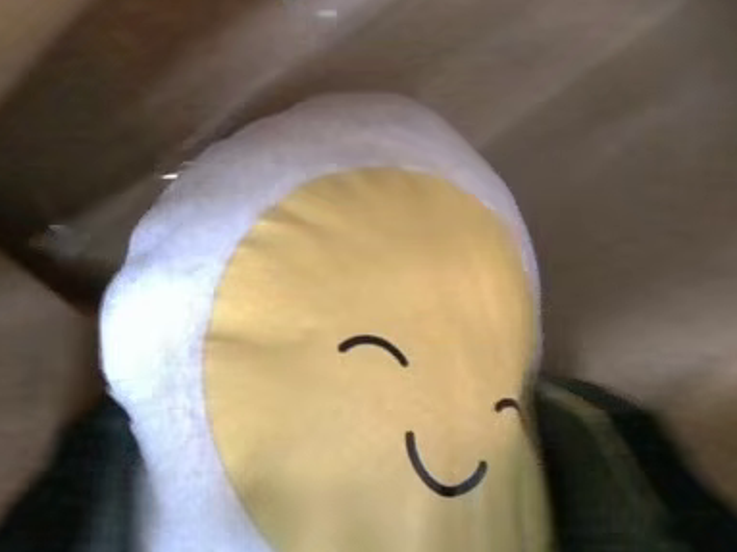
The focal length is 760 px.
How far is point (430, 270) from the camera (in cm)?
9.0
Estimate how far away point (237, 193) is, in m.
0.088
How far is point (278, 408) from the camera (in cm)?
8.0
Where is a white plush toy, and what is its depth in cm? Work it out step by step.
Pixel: (320, 326)
Edges: (143, 453), (529, 429)
Apparent size = √((529 − 143)² + (453 − 429)²) = 387 px
Actual size ≈ 4.5 cm
Depth = focal length × actual size ÷ apparent size = 760 × 4.5 ÷ 387 = 8.8 cm
